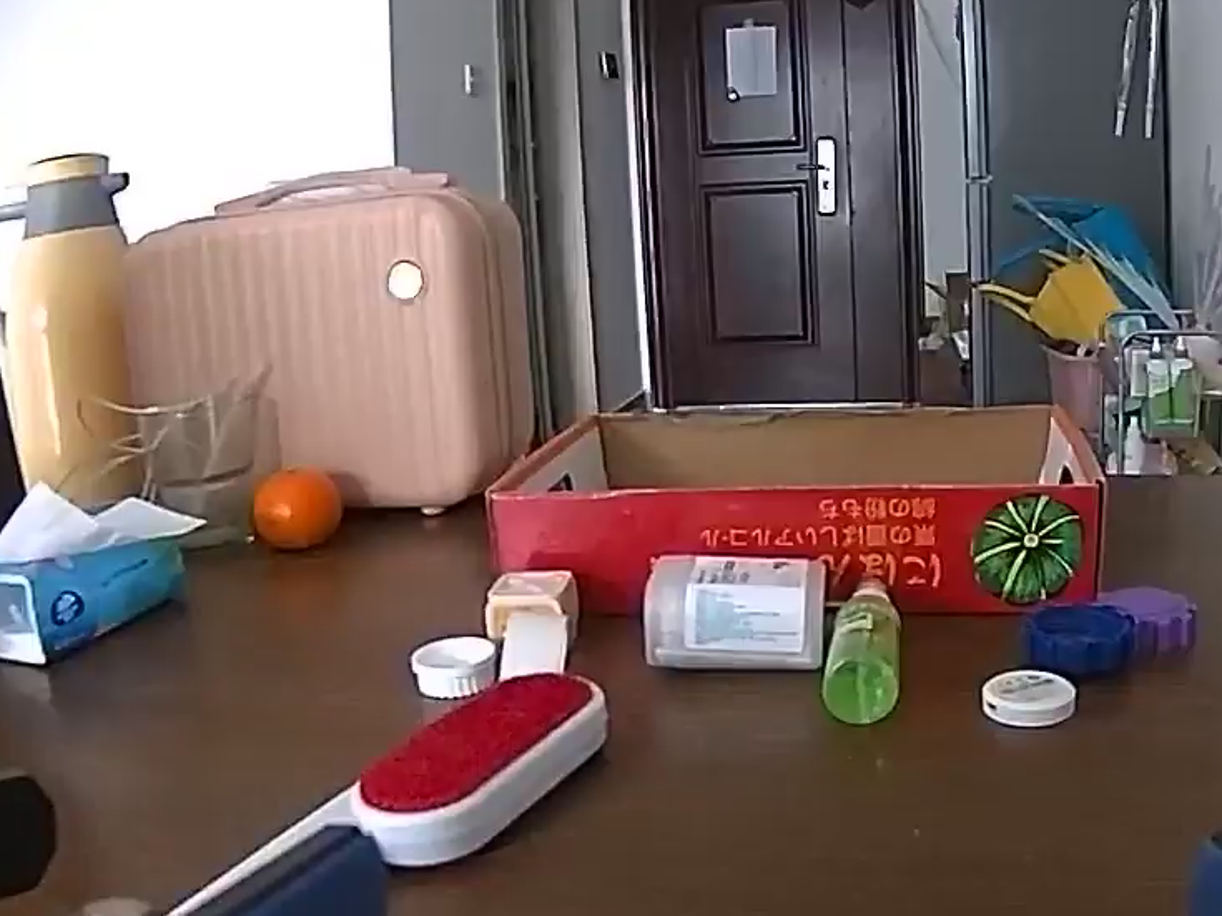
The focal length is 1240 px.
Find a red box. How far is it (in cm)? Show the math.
Location: (975, 512)
Edges: (489, 516), (1103, 507)
Size in the image = √((1103 − 489)² + (516 − 507)²) = 614 px
Actual size ≈ 32.7 cm
Depth = focal length × actual size / size in the image = 1240 × 32.7 / 614 = 66.0 cm
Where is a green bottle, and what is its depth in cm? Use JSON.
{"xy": [865, 625], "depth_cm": 56.0}
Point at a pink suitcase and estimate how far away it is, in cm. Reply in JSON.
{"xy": [374, 296], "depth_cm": 84.2}
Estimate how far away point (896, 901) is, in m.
0.401
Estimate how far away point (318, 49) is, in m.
2.889
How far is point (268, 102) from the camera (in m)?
2.946
